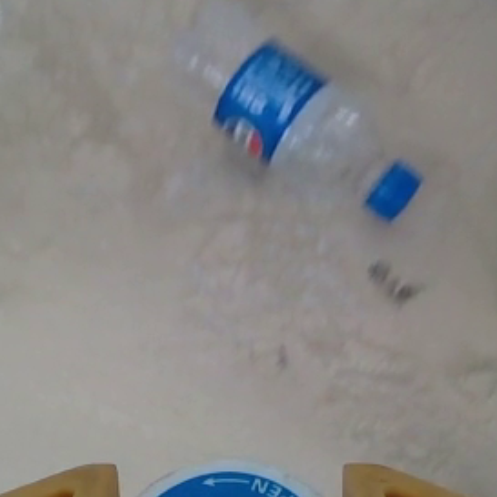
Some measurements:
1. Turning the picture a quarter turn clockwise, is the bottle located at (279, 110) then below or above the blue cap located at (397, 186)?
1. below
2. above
2.
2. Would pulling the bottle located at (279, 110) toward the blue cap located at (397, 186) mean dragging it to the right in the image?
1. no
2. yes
2.
